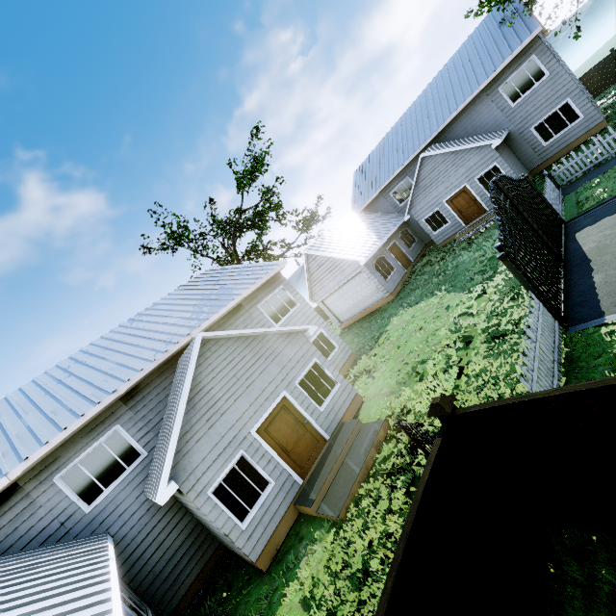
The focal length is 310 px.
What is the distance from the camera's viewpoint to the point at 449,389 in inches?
336

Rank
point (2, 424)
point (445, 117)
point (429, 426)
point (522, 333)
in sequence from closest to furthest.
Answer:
point (429, 426), point (522, 333), point (2, 424), point (445, 117)

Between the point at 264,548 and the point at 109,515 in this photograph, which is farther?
the point at 109,515

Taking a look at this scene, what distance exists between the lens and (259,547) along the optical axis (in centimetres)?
802

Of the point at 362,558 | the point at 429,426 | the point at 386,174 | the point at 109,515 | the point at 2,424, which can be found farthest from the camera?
the point at 386,174

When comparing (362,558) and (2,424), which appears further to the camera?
(2,424)

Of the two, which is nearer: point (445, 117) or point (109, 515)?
point (109, 515)

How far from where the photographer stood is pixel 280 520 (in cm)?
855

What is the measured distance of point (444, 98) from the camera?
68.7ft

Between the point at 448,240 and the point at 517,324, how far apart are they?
14.2 m

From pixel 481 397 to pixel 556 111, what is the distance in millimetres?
19126

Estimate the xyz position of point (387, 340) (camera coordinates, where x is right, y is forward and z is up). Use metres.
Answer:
(3.93, 15.23, -1.59)

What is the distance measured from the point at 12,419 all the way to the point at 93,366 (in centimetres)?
277

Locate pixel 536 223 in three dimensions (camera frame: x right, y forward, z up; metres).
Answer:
(7.26, 9.78, 2.67)

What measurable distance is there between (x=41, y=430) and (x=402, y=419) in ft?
35.4

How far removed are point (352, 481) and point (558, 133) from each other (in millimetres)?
21999

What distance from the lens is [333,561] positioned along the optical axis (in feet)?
21.3

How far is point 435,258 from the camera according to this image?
20.6 m

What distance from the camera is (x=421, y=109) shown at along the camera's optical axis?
2328cm

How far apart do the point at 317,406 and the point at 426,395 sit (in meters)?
3.59

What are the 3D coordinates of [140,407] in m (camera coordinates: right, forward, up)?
(-5.71, 10.48, -3.39)

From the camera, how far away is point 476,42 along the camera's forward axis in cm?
1994

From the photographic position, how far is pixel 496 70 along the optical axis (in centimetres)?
1725
